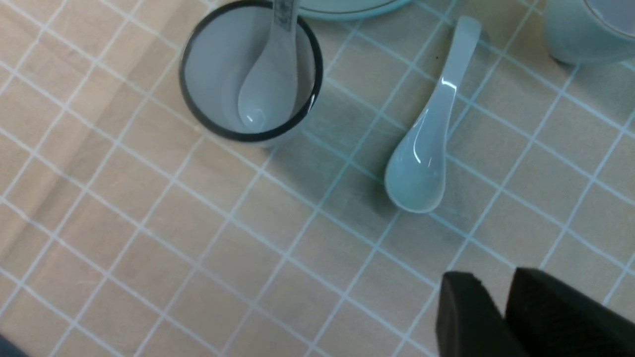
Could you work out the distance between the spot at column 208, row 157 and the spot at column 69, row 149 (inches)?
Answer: 3.9 inches
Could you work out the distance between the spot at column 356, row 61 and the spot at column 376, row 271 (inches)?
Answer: 5.8 inches
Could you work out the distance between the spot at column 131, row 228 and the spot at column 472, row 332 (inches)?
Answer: 11.0 inches
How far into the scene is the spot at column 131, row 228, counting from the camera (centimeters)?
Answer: 31.3 centimeters
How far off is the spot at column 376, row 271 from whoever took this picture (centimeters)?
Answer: 30.4 centimeters
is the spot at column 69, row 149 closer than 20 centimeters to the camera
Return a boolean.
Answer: False
